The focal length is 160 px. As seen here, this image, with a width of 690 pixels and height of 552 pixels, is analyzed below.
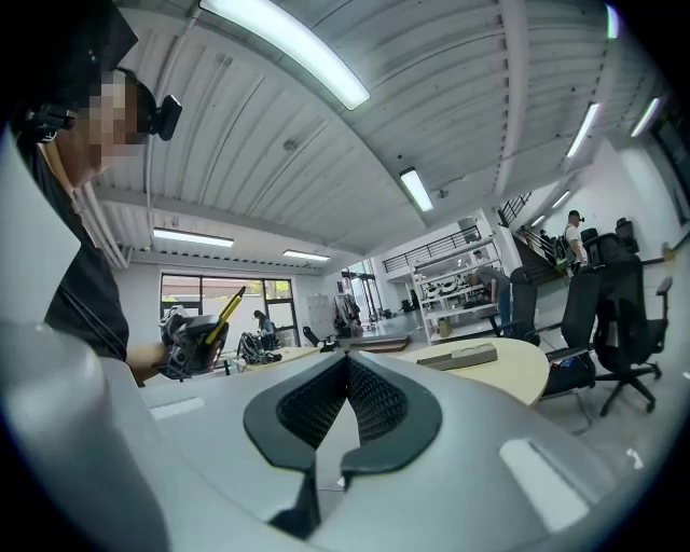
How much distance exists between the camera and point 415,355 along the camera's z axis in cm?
115.7

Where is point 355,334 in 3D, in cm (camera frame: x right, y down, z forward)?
(34.0, 220.8, 558.5)

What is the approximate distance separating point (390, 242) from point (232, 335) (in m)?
5.00

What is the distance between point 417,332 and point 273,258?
14.658 feet

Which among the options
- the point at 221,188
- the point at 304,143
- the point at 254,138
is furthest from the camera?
the point at 221,188

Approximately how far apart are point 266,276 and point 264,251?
121.0cm

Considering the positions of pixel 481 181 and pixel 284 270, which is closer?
pixel 481 181

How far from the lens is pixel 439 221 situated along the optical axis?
12.079 feet

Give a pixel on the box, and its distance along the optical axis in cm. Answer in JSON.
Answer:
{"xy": [472, 355], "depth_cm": 68.6}

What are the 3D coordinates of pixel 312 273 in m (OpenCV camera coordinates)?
(-1.191, 0.009, 5.682)

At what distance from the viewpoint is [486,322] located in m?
2.85

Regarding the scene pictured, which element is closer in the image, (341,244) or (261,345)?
(261,345)

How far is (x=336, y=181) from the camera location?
209.9cm

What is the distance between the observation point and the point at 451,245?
814.5 centimetres

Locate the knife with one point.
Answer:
(230, 305)

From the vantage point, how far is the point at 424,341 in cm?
370.2

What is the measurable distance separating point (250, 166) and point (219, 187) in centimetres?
53.1

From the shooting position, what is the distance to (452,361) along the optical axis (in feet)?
2.45

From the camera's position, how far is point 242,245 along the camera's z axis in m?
3.13
